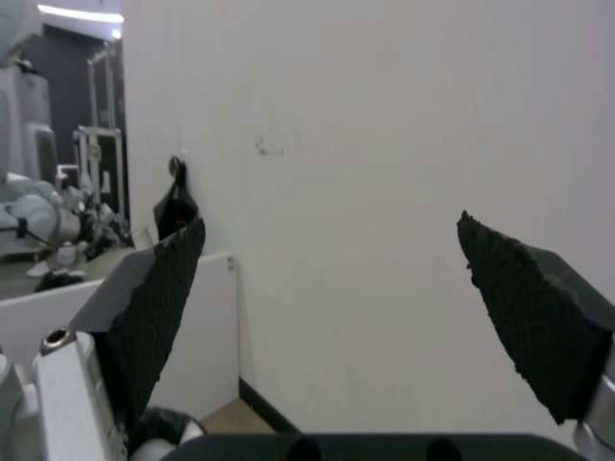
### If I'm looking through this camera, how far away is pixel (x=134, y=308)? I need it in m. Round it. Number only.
0.08

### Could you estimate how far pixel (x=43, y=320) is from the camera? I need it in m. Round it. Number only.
0.69

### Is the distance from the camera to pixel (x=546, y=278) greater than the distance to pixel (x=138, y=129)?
no

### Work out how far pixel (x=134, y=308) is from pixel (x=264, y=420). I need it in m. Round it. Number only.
1.04

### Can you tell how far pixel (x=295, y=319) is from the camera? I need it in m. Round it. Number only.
0.89

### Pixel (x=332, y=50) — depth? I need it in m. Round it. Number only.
0.72

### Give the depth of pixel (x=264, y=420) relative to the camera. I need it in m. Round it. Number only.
1.01

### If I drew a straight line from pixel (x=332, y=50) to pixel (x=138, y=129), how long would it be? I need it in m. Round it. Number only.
1.31

